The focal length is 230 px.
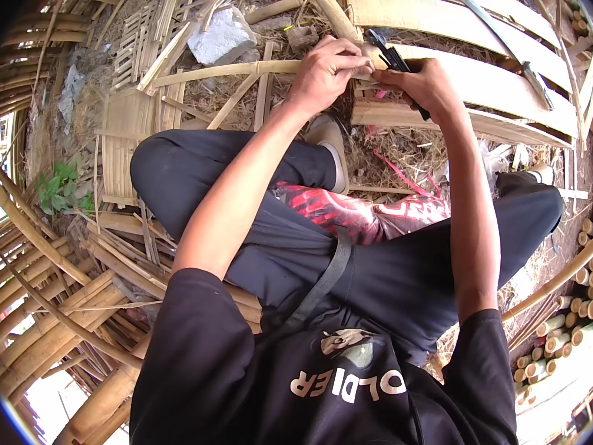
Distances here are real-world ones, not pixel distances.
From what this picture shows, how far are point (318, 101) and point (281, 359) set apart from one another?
0.317 metres

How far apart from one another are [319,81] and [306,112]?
0.047 metres

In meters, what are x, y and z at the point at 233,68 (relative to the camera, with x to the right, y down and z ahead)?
(-0.120, -0.286, 0.341)

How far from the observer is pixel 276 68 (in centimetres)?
31.2

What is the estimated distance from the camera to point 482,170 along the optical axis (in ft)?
0.658

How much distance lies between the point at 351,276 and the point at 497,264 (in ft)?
0.713

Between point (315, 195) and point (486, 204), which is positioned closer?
point (486, 204)

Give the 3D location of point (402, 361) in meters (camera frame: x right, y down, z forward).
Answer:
(0.142, 0.192, 0.243)

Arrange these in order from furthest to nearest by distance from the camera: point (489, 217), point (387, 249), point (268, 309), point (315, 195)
point (315, 195), point (268, 309), point (387, 249), point (489, 217)

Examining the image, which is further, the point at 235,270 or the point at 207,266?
the point at 235,270

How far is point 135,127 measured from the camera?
67.2cm

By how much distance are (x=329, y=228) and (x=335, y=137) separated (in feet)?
0.950

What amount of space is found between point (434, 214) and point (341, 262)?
0.281m

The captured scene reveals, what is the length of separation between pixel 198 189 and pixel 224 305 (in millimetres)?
161

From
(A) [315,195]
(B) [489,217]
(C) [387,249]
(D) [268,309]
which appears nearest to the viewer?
(B) [489,217]

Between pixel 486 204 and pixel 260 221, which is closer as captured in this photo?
pixel 486 204

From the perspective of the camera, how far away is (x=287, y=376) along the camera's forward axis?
19.6 centimetres

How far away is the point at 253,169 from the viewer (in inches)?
10.56

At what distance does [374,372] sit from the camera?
0.197 meters

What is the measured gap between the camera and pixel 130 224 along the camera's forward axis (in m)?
0.793

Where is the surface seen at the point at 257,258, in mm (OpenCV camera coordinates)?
(-55, 51, 319)

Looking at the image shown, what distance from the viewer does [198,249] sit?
0.245m

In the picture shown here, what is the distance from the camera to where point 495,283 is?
21.1 centimetres
